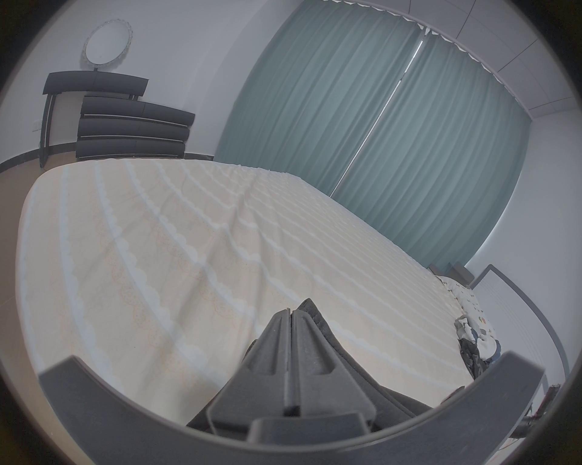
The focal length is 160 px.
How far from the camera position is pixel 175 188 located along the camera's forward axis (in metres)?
0.30

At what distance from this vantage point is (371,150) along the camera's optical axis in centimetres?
131.3

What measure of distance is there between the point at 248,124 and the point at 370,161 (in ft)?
5.01

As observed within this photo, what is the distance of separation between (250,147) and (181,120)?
889mm

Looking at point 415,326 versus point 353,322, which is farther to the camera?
point 415,326

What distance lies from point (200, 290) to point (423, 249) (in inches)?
74.08

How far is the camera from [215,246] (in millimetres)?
215

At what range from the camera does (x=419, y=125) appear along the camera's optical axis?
1.05 meters

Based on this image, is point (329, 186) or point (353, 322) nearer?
point (353, 322)

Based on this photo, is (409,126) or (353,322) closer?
(353,322)

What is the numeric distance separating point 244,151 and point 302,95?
974mm

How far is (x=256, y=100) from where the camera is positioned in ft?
5.21

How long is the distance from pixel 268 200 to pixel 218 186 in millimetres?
159

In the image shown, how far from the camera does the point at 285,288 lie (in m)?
0.23

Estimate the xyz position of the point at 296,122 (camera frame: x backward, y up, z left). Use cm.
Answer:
(-149.9, 121.2, -6.5)

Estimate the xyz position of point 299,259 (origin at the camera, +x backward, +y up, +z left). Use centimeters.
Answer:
(-31.4, -5.4, -1.7)

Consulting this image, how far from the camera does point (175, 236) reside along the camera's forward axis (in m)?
0.20

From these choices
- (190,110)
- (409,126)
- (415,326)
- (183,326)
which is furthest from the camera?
(190,110)

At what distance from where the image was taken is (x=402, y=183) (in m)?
1.28

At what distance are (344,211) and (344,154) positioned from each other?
0.77m

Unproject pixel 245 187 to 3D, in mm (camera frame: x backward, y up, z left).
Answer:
(-470, 142, 142)

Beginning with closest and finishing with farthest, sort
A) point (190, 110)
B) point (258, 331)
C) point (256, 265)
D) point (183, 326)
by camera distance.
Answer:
1. point (183, 326)
2. point (258, 331)
3. point (256, 265)
4. point (190, 110)

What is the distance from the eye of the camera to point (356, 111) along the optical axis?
125.2 centimetres
